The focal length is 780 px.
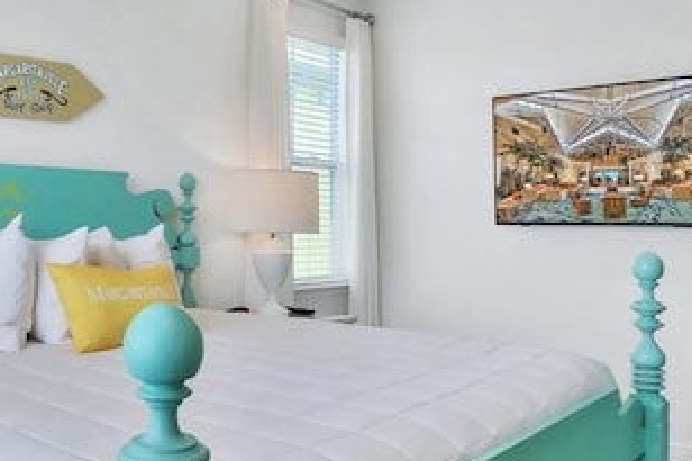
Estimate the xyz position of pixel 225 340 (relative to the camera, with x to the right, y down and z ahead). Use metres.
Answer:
(-0.42, 0.38, 2.68)

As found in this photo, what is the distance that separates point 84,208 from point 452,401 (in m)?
2.02

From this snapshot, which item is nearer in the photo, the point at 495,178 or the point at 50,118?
the point at 50,118

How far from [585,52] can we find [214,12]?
197 cm

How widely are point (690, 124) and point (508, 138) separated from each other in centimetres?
90

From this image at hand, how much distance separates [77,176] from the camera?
3.23 metres

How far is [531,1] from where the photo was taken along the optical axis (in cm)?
450

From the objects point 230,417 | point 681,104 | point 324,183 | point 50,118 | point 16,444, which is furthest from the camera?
point 324,183

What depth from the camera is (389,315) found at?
16.5ft

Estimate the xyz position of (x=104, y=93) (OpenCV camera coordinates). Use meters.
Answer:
(-1.11, -0.63, 3.44)

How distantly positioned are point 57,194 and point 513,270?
2.60 meters

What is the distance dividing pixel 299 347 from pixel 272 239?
5.29ft

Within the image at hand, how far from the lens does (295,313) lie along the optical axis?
163 inches

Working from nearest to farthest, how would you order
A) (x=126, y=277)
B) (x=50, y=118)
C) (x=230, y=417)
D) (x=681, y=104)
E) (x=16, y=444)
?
(x=16, y=444)
(x=230, y=417)
(x=126, y=277)
(x=50, y=118)
(x=681, y=104)

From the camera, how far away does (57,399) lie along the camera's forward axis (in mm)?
1741

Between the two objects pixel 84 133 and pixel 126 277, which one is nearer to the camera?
pixel 126 277

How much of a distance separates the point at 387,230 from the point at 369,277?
0.37m

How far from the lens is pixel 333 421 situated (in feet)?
5.30

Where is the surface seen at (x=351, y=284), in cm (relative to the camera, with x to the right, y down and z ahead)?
(2, 33, 480)

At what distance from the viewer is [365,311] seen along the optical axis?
477 centimetres

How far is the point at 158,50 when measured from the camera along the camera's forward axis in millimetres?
3710

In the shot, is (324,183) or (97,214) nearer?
(97,214)

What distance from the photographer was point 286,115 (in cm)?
433
